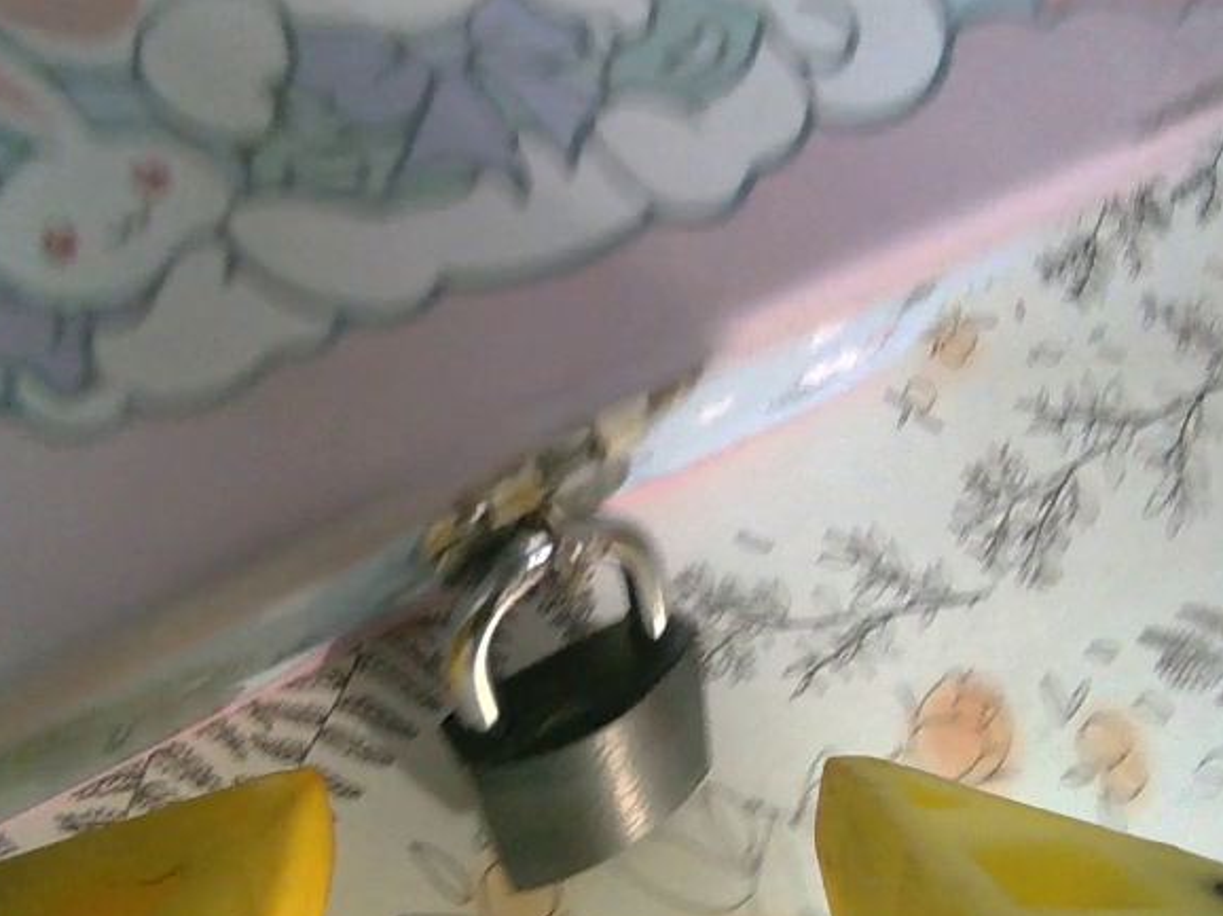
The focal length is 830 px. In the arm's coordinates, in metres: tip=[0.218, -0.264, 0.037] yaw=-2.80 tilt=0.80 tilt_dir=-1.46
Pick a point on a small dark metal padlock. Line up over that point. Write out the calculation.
Small dark metal padlock: at (582, 747)
Where the gripper would land: (575, 806)
Gap right in the picture ≈ 0.000 m
Gap up in the picture ≈ 0.006 m
Picture right, in the arm's axes = (cos(yaw), sin(yaw)) = (cos(-2.80), sin(-2.80)) = (-0.942, -0.335)
Picture up, in the arm's axes = (-sin(yaw), cos(yaw)) = (0.335, -0.942)
Move = gap right * picture right + gap up * picture up = 0.000 * (-0.942, -0.335) + 0.006 * (0.335, -0.942) = (0.002, -0.006) m
Goal = tip + move = (0.218, -0.264) + (0.002, -0.006) = (0.220, -0.270) m
Distance to move = sqrt(0.002^2 + (-0.006)^2) = 0.006 m
Lined up to begin with (within 0.02 m)? 0.006 < 0.02, so yes
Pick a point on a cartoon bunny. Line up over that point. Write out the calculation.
Cartoon bunny: at (83, 227)
Where the gripper would land: (575, 806)
Gap right in the picture ≈ -0.041 m
Gap up in the picture ≈ 0.034 m
Picture right, in the arm's axes = (cos(yaw), sin(yaw)) = (cos(-2.80), sin(-2.80)) = (-0.942, -0.335)
Picture up, in the arm's axes = (-sin(yaw), cos(yaw)) = (0.335, -0.942)
Move = gap right * picture right + gap up * picture up = -0.041 * (-0.942, -0.335) + 0.034 * (0.335, -0.942) = (0.050, -0.018) m
Goal = tip + move = (0.218, -0.264) + (0.050, -0.018) = (0.268, -0.282) m
Distance to move = sqrt(0.050^2 + (-0.018)^2) = 0.053 m
Lined up to begin with (within 0.02 m)? 0.053 >= 0.02, so no
